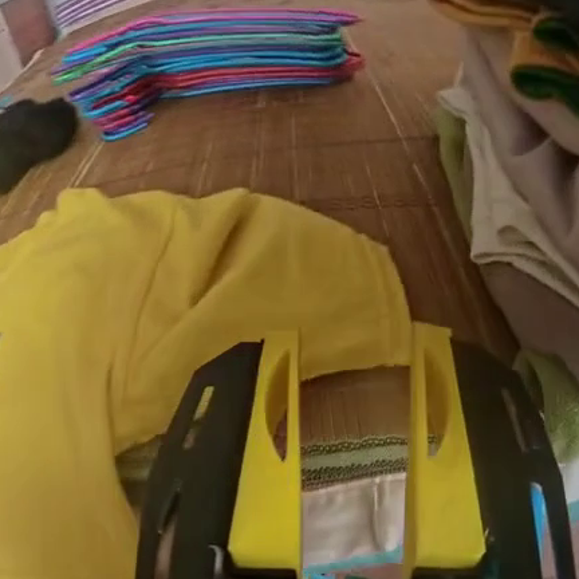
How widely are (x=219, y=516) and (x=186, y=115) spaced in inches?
19.27

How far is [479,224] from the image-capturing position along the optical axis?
210mm

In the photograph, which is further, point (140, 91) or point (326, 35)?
point (140, 91)

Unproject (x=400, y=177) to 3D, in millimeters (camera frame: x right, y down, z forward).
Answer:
(93, -99, 313)

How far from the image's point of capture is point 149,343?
21.5 cm

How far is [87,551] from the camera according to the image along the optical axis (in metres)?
0.156

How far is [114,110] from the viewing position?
0.424 metres

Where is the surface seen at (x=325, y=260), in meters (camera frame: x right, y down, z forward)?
(0.022, -0.018, 0.237)

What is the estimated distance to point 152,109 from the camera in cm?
49.7

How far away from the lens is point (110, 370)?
21.1 cm

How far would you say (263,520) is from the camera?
62 millimetres

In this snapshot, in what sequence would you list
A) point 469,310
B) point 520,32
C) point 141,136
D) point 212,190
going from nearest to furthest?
point 520,32, point 469,310, point 212,190, point 141,136

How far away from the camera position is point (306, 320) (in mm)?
214

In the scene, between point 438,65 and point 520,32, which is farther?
point 438,65

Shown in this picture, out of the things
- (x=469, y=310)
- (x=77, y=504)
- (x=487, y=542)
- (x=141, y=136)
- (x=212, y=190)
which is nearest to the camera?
(x=487, y=542)

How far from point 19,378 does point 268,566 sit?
0.237 meters

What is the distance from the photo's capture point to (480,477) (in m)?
0.062

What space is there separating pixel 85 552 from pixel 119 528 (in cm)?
2.7

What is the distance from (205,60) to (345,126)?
0.682 feet

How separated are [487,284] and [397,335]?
0.224 ft

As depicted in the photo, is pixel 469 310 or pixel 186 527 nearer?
pixel 186 527

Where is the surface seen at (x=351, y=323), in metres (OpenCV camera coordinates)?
(0.035, 0.019, 0.212)

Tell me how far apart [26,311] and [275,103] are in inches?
13.86
